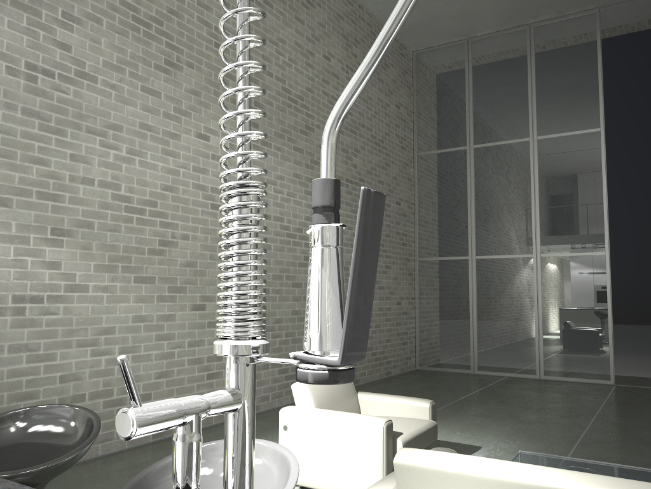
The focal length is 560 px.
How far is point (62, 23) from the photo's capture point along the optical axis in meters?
4.51

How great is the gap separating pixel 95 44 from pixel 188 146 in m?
1.26

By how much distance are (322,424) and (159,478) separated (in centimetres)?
241

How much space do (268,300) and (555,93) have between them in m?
6.15

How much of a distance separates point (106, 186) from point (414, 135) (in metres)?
7.02

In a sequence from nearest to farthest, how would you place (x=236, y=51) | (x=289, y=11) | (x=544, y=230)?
(x=236, y=51) → (x=289, y=11) → (x=544, y=230)

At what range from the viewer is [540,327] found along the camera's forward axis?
9.21 m

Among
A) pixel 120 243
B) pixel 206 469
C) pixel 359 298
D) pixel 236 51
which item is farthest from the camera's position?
pixel 120 243

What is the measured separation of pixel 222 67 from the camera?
613cm

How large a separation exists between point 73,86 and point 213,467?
13.0 ft

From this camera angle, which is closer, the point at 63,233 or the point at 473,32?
the point at 63,233

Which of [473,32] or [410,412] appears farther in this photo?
[473,32]

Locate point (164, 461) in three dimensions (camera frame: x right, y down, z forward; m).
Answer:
(-0.43, 0.59, 1.52)

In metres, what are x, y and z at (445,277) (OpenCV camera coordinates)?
(2.16, 0.59, 10.12)

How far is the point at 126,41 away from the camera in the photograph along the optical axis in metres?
5.04

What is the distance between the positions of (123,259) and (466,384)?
224 inches

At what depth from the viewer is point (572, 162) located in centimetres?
916

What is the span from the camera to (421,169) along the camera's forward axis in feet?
34.6

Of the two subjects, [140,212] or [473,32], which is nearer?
[140,212]

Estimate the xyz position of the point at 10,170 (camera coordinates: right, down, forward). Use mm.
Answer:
(-2292, -534, 4103)

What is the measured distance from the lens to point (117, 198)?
4891 mm

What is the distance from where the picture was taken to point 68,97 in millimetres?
4529

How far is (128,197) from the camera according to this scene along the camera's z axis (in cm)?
498
